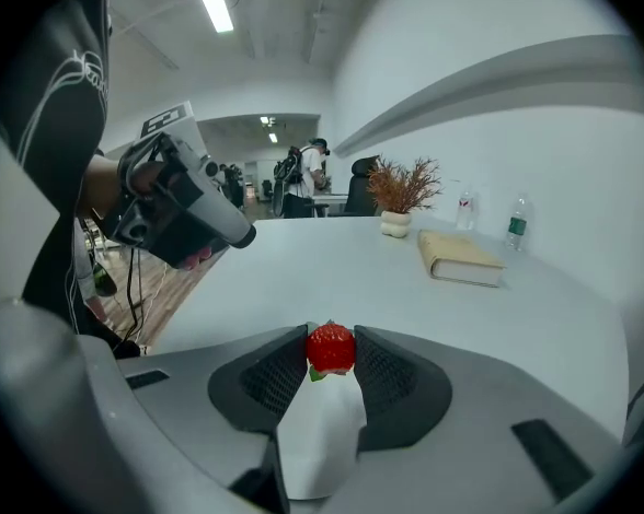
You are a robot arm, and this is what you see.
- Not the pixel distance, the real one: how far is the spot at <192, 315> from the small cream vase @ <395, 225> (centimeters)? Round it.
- I get 56 cm.
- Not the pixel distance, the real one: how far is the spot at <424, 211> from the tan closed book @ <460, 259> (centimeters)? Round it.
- I get 85 cm.
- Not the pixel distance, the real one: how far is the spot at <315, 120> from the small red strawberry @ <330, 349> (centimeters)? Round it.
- I get 355 cm.
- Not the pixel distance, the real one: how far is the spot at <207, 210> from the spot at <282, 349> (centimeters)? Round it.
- I get 11 cm.
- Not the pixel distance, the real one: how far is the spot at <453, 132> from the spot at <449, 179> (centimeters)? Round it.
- I get 26 cm.
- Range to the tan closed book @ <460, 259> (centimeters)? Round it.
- Approximately 26 cm.
